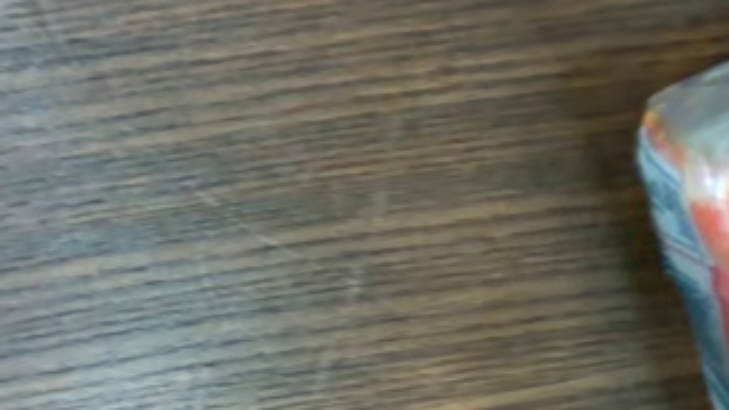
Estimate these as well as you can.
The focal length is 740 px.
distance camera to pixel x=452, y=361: 4.2 inches
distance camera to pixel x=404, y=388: 4.3 inches
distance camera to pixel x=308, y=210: 3.9 inches
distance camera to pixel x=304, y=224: 3.9 inches
